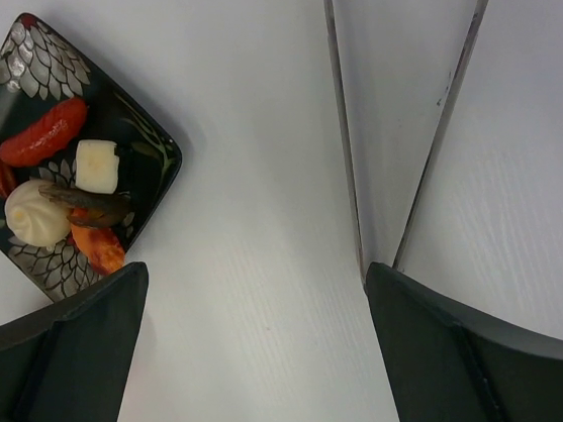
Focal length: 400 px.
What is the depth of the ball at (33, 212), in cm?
33.6
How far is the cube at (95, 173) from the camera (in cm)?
32.3
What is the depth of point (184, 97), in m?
0.317
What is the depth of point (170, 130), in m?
0.325
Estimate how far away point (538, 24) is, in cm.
24.6
